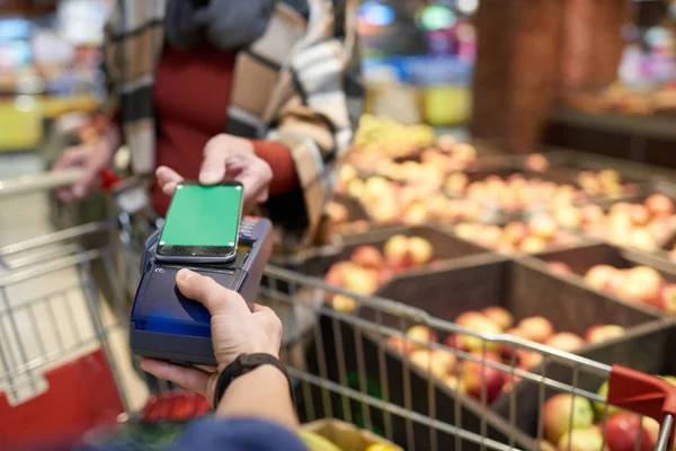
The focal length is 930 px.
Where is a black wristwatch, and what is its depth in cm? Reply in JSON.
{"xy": [245, 369], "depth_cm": 80.4}
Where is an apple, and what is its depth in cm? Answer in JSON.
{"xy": [563, 415], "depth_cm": 135.9}
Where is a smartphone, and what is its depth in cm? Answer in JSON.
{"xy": [202, 223], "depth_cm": 95.6}
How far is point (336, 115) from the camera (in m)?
1.359
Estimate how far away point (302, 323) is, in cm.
148.4
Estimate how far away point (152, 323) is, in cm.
88.5
